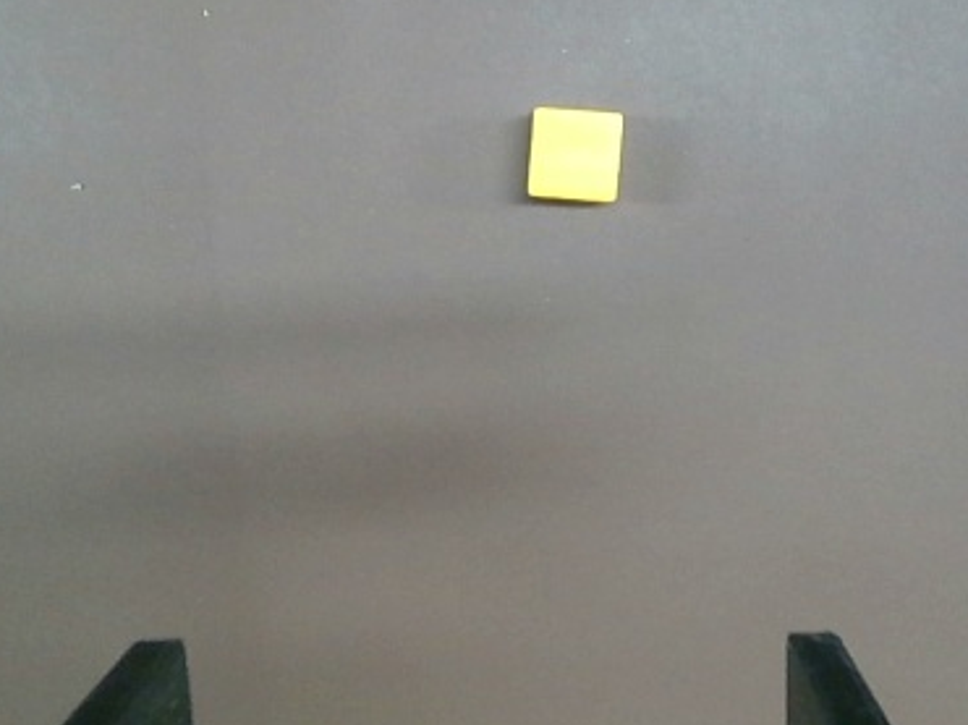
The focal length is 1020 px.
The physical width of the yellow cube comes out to 0.048 m.
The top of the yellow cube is 0.044 m above the work surface.
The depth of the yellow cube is 0.569 m.
